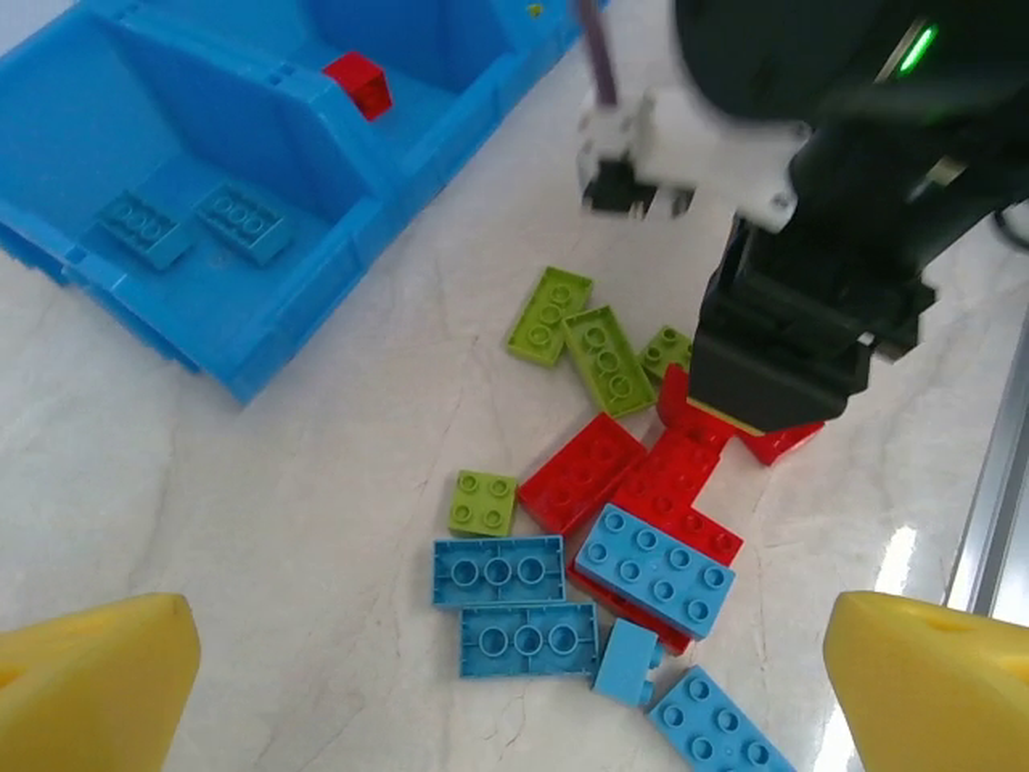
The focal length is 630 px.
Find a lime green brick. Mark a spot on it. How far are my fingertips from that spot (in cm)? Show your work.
Where the fingertips would meet: at (510, 627), depth: about 9.3 cm
Lime green brick: at (484, 497), depth: about 32.2 cm
Forward = object depth - fingertip depth = 32.2 - 9.3 = 22.9 cm
Right of the fingertips: about -1.1 cm
Down from the fingertips: about 2.1 cm
Straight-line distance = sqrt(forward^2 + right^2 + down^2) = sqrt(22.9^2 + (-1.1)^2 + 2.1^2) = 23.0 cm
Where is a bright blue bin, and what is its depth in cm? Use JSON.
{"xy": [166, 103], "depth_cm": 43.7}
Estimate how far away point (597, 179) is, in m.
0.225
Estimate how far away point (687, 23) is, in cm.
13.8
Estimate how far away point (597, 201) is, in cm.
23.3
